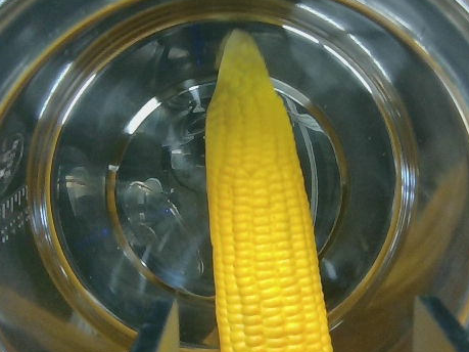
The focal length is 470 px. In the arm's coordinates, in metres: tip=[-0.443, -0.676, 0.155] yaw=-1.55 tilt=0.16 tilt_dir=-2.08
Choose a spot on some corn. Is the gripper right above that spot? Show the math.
Corn: pixel (259, 207)
Spot straight below the gripper: (271, 263)
Gap right in the picture ~ -0.004 m
Gap up in the picture ~ 0.023 m
Picture right, in the arm's axes = (cos(yaw), sin(yaw)) = (cos(-1.55), sin(-1.55)) = (0.021, -1.000)
Picture up, in the arm's axes = (-sin(yaw), cos(yaw)) = (1.000, 0.021)
Move = gap right * picture right + gap up * picture up = -0.004 * (0.021, -1.000) + 0.023 * (1.000, 0.021) = (0.023, 0.004) m
Target = tip + move = (-0.443, -0.676) + (0.023, 0.004) = (-0.420, -0.672) m
Length of the move = sqrt(0.023**2 + 0.004**2) = 0.023 m
Lined up (within 0.02 m)? 0.023 >= 0.02, so no
